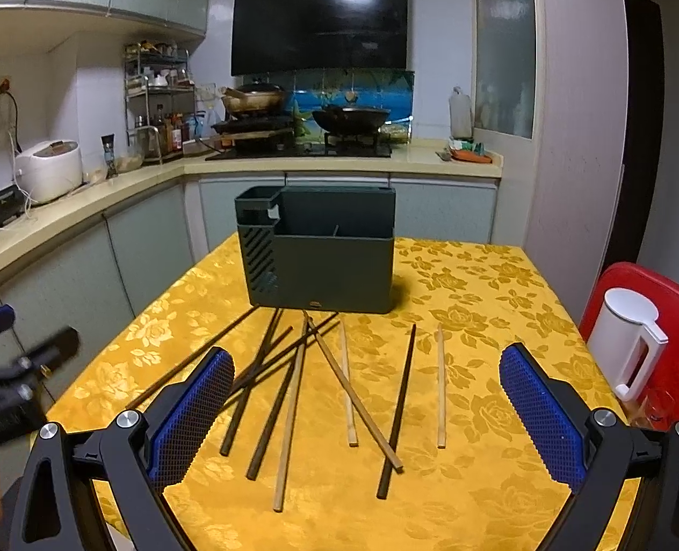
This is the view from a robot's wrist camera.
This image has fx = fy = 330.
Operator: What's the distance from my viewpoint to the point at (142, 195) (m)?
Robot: I'd say 0.953 m.
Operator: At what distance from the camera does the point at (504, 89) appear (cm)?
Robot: Roughly 94.0 cm from the viewpoint.
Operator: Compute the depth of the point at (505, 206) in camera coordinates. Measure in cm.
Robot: Depth: 97.4 cm.
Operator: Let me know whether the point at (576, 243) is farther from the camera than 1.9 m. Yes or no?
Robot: no
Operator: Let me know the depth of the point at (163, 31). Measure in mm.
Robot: Somewhere near 1077 mm.
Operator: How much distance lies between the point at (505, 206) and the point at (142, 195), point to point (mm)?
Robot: About 1219 mm.
